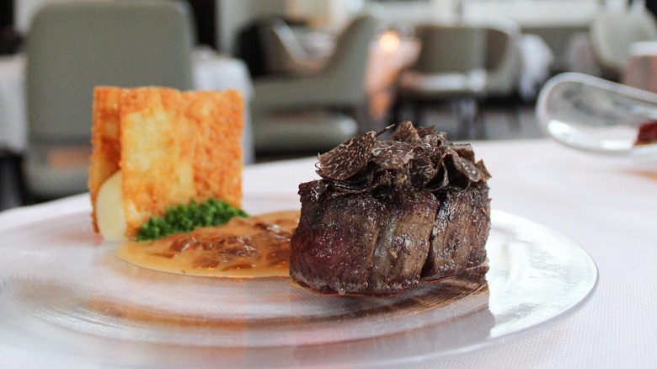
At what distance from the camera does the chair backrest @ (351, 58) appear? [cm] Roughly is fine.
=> 477cm
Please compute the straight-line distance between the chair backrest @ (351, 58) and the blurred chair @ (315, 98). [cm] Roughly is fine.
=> 26cm
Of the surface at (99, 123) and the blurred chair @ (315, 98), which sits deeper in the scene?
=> the blurred chair @ (315, 98)
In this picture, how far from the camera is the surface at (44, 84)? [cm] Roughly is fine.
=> 319cm
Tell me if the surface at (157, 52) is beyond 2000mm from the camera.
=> yes
